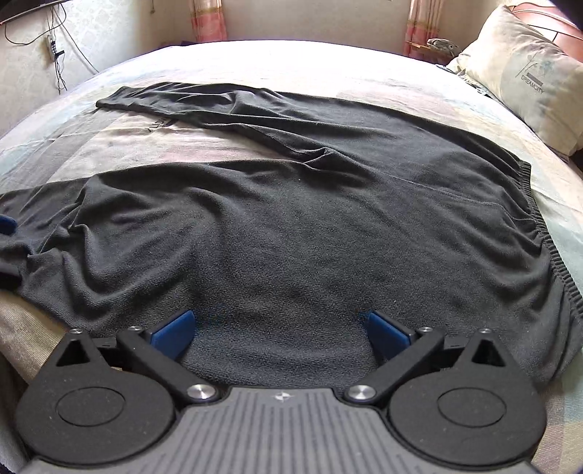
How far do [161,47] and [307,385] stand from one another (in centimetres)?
299.9

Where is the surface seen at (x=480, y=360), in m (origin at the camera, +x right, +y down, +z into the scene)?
(0.067, 0.037, 0.069)

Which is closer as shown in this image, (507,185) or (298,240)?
(298,240)

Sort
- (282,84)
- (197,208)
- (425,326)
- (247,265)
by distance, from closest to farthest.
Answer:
1. (425,326)
2. (247,265)
3. (197,208)
4. (282,84)

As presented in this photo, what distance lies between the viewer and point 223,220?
0.639ft

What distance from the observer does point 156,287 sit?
157 mm

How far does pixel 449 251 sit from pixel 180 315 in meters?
0.189

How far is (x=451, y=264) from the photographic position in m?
0.172

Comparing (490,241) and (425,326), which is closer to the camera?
(425,326)

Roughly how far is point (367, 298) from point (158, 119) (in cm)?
38.4

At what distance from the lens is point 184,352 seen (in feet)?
0.441

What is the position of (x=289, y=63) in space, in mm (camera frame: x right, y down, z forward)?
(18, -482, 582)

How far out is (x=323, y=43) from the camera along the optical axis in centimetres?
100.5

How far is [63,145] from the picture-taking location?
33.3cm

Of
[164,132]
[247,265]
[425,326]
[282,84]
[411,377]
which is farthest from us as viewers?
[282,84]

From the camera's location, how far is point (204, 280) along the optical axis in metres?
0.164

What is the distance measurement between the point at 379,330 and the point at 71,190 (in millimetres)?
332

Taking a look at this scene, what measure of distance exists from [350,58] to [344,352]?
36.26 inches

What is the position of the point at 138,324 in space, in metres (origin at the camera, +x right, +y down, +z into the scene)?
(-0.086, 0.044, 0.142)

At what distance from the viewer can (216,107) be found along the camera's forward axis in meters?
0.366

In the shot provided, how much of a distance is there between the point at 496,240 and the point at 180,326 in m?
0.249

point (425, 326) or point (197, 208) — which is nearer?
point (425, 326)

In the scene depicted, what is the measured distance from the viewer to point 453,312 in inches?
5.82
